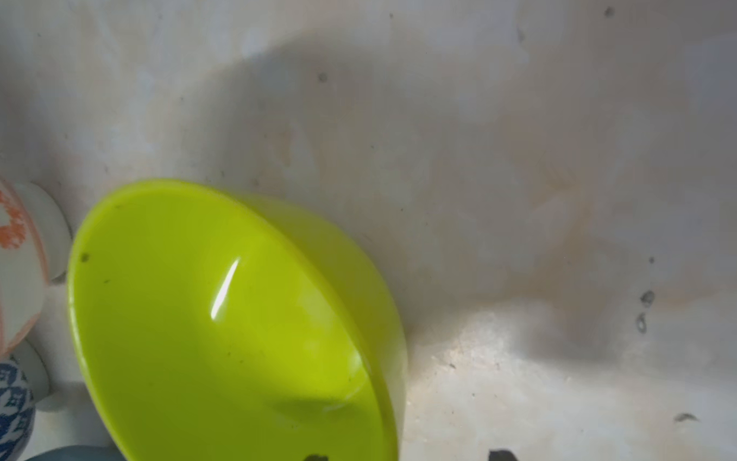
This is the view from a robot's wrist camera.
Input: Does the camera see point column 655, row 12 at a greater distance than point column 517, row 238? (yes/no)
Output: No.
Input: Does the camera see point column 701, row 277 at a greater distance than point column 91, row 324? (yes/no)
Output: No.
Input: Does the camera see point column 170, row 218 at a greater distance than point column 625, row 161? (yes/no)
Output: Yes.
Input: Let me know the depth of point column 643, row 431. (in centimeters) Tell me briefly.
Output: Maybe 10.3 cm.
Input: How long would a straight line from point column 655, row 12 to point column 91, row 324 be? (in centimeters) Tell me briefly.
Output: About 17.3 cm apart.
